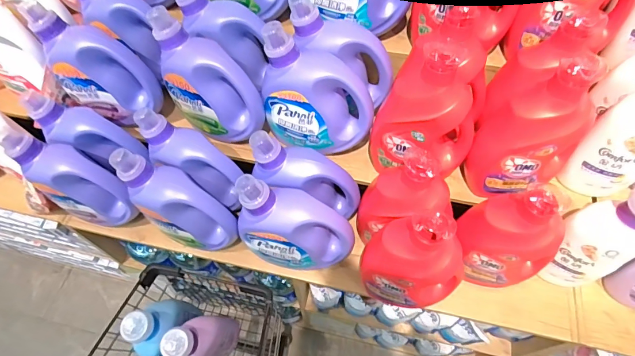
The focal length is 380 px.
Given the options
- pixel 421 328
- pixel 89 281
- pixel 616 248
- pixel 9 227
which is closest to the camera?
pixel 616 248

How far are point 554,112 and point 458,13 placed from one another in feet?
0.773

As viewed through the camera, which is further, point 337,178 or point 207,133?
point 207,133

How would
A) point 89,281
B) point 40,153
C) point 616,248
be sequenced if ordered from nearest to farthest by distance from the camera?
point 616,248
point 40,153
point 89,281

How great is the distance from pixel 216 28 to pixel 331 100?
1.018ft

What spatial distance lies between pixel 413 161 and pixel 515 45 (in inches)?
14.93

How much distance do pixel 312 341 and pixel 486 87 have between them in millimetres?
1199

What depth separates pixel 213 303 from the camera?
114.8cm

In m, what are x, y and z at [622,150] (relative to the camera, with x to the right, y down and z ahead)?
(0.554, -0.050, 0.694)

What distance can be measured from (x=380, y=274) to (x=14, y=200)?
3.820 ft

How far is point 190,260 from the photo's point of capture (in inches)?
44.45

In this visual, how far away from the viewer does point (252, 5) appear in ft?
2.844

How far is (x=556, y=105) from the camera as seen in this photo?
621mm

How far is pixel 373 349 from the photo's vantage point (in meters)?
1.512

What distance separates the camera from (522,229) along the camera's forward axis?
0.659 metres

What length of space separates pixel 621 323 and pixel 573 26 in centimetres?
63.3

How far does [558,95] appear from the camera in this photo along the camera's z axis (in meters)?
0.613

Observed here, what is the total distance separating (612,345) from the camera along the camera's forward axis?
809 mm

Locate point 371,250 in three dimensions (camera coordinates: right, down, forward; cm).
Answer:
(10.5, 14.1, 74.4)

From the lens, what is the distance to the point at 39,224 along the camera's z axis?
1088mm

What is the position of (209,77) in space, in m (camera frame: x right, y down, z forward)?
(-0.218, -0.202, 0.770)

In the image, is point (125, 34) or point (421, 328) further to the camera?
point (421, 328)
